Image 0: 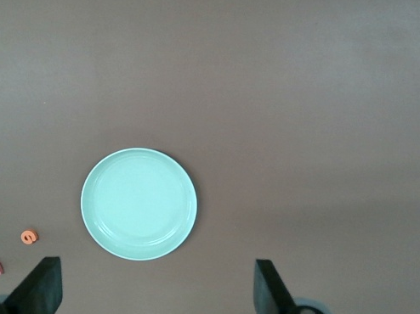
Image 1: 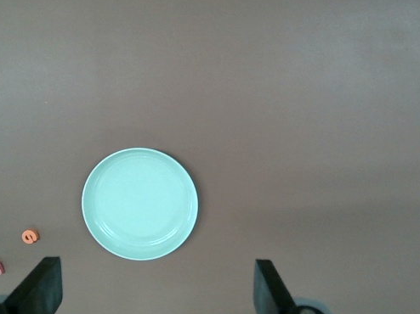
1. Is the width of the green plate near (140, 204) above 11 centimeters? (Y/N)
Y
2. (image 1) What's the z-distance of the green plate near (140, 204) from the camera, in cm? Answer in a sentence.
The green plate near (140, 204) sits about 58.1 centimeters away.
